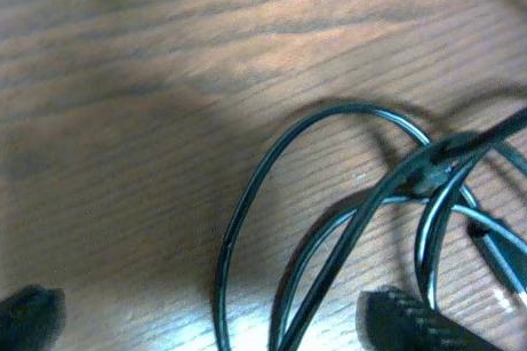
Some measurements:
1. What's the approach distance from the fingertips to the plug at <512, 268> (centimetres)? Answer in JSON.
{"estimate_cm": 5}
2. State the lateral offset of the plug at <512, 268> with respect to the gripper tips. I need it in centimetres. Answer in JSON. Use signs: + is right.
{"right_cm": 12}
